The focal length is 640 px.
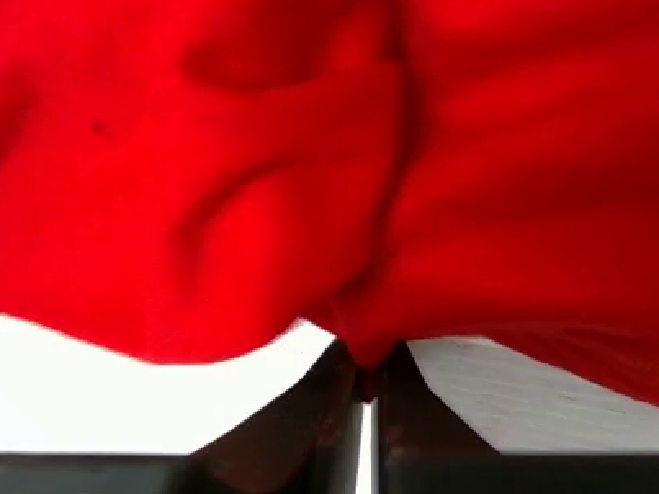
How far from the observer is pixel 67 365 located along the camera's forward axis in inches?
8.18

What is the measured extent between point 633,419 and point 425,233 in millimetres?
59

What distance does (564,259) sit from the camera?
0.113 m

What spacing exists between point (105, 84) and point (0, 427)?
147 mm

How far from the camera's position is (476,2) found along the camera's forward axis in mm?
113

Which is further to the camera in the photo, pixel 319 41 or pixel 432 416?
pixel 319 41

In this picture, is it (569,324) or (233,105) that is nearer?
(569,324)

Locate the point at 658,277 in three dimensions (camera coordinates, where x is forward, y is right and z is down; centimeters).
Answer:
(10.7, 5.8, 0.5)

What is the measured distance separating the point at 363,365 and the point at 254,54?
66mm

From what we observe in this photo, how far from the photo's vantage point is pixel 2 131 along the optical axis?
0.170 metres

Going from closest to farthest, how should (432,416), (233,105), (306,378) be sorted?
(432,416) < (306,378) < (233,105)

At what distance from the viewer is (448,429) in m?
0.088

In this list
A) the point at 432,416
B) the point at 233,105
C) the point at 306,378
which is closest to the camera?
the point at 432,416

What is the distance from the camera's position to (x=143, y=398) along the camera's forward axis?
0.196m

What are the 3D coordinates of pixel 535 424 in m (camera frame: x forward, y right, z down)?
(0.137, 0.046, 0.040)

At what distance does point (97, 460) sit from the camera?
0.120 ft

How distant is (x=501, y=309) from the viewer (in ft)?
0.388

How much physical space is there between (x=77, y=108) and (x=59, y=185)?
0.020m

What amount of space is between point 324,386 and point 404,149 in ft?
0.159

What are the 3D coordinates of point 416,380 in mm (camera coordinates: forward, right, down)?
(111, 15, 23)

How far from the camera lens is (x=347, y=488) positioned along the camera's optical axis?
11.4 cm

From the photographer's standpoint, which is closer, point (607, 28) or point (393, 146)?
point (607, 28)

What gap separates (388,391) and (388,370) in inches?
0.45
